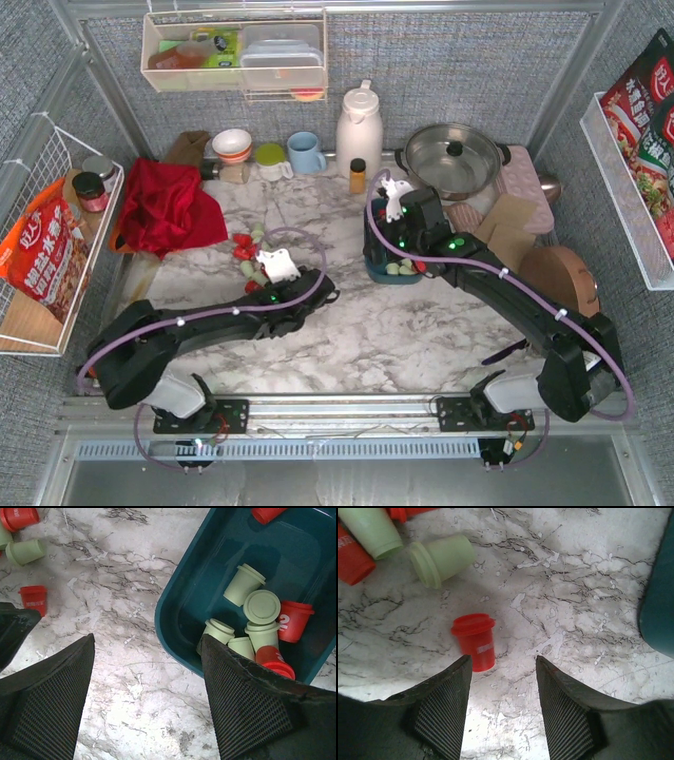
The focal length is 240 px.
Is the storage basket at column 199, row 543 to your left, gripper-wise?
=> no
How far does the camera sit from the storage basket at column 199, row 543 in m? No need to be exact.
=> 0.26 meters
